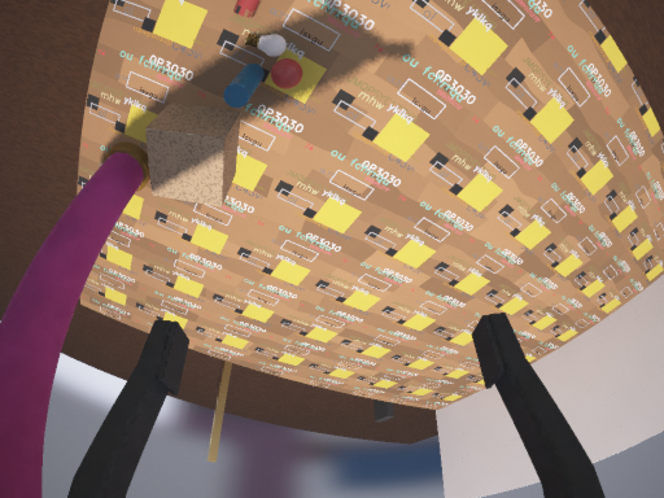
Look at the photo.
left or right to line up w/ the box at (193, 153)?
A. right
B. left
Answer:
B.
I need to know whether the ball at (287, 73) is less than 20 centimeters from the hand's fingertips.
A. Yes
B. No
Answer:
B.
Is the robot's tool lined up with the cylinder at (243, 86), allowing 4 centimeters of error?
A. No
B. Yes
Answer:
A.
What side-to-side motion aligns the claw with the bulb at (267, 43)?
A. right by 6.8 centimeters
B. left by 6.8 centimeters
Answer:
B.
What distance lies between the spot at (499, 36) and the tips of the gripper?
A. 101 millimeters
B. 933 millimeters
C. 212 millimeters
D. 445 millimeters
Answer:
D.
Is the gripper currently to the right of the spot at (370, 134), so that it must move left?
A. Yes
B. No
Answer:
B.
